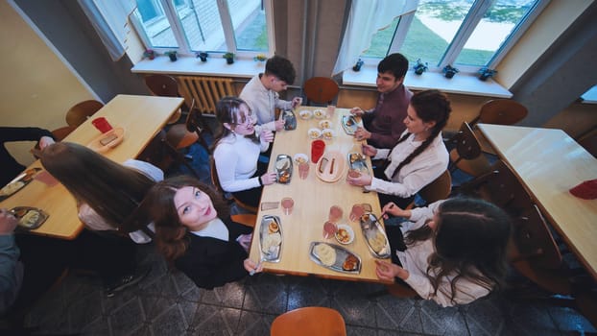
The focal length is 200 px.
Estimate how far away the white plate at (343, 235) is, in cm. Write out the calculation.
Opposite edges: (344, 224), (344, 244)
Real size ~ 13.9 cm
Apparent size = 244 - 224 = 20 px
Distance = focal length * real size / apparent size = 200 * 13.9 / 20 = 139.0 cm
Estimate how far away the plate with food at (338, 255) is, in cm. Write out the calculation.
Opposite edges: (309, 250), (361, 263)
Real size ~ 33.4 cm
Apparent size = sqrt((361 - 309)**2 + (263 - 250)**2) = 54 px
Distance = focal length * real size / apparent size = 200 * 33.4 / 54 = 123.7 cm
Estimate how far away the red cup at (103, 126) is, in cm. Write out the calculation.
Opposite edges: (96, 117), (107, 132)
Real size ~ 19.3 cm
Apparent size = sqrt((107 - 96)**2 + (132 - 117)**2) = 19 px
Distance = focal length * real size / apparent size = 200 * 19.3 / 19 = 203.2 cm
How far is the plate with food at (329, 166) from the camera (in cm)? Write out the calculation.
Opposite edges: (330, 150), (330, 183)
Real size ~ 28.5 cm
Apparent size = 183 - 150 = 33 px
Distance = focal length * real size / apparent size = 200 * 28.5 / 33 = 172.7 cm
